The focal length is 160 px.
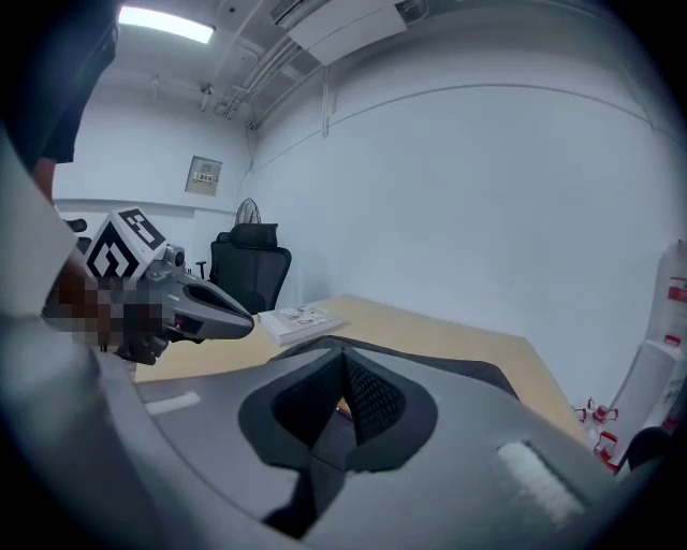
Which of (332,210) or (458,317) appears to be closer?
(458,317)

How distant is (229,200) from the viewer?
2.130 m

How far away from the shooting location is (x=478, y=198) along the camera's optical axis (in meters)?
0.570

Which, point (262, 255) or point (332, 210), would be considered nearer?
point (262, 255)

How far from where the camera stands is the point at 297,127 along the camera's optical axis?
1.375 m

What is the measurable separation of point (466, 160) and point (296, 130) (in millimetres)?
1681

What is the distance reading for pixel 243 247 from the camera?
92.6 centimetres

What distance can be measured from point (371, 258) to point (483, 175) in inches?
28.24

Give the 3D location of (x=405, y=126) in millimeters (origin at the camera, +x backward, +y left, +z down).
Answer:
(-734, -363, -856)

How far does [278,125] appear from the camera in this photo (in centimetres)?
164.8

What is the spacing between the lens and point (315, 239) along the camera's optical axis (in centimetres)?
123.3

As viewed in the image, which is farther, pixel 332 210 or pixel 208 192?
pixel 208 192

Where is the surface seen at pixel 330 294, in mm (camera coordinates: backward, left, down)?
(-1163, 100, 174)

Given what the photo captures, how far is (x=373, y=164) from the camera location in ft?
2.921

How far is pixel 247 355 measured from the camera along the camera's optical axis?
0.342m

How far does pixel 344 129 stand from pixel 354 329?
1.372m

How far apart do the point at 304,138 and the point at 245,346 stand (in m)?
1.773
